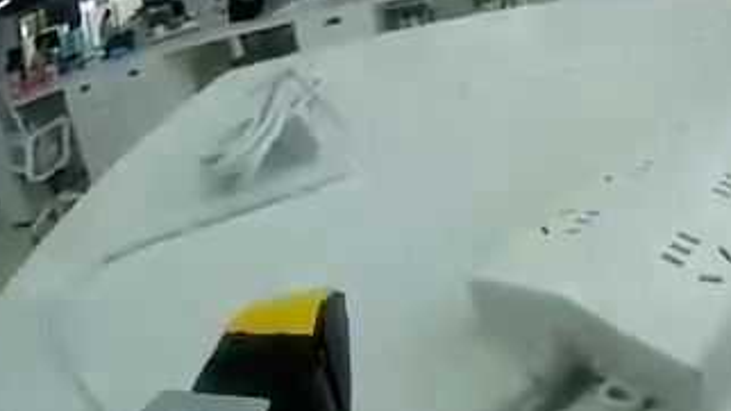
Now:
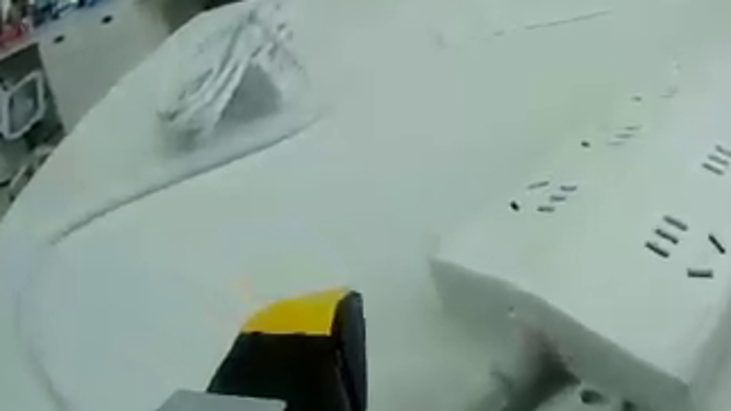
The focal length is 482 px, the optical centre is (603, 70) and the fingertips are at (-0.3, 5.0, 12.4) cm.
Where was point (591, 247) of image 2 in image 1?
[612, 260]
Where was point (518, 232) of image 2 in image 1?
[548, 251]
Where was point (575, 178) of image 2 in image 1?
[598, 205]
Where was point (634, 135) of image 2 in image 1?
[651, 167]
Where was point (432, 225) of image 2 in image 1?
[465, 254]
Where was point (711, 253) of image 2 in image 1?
[721, 262]
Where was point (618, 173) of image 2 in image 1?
[637, 199]
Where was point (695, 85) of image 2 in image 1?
[707, 123]
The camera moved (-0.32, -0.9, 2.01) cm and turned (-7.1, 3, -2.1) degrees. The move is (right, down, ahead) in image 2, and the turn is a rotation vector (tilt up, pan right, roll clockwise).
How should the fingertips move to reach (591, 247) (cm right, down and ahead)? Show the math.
In image 1: (612, 260)
Lens distortion: small
With the camera's turn undone = (612, 260) rotated by (7.1, -3, 2.1) degrees = (581, 194)
Parallax in y = 194 - 247 = -53 px
Pixels from centre = 194 - 70 = 124 px
Depth = (focal length × move down - pixels from centre × move ahead) / parallax = (482 × (-0.9) - 124 × 2.01) / (-53) = (-433.8 - 249.24) / (-53) = -683.04 / (-53) = 12.9 cm
Right of the camera ≈ -0.3 cm
Down from the camera ≈ 5.0 cm
From the fingertips = (right, down, depth) - fingertips = (-0.3, 5.0, 12.9) - (-0.3, 5.0, 12.4) = (0.0, 0.0, 0.5) cm
Is that point where the fingertips would close? yes
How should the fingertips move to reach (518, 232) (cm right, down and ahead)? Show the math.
In image 1: (548, 251)
Lens distortion: small
With the camera's turn undone = (548, 251) rotated by (7.1, -3, 2.1) degrees = (519, 184)
Parallax in y = 184 - 232 = -48 px
Pixels from centre = 184 - 70 = 114 px
Depth = (focal length × move down - pixels from centre × move ahead) / parallax = (482 × (-0.9) - 114 × 2.01) / (-48) = (-433.8 - 229.14) / (-48) = -662.94 / (-48) = 13.8 cm
Right of the camera ≈ -2.6 cm
Down from the camera ≈ 4.9 cm
From the fingertips = (right, down, depth) - fingertips = (-2.6, 4.9, 13.8) - (-0.3, 5.0, 12.4) = (-2.3, -0.1, 1.4) cm
Is that point where the fingertips would close? maybe
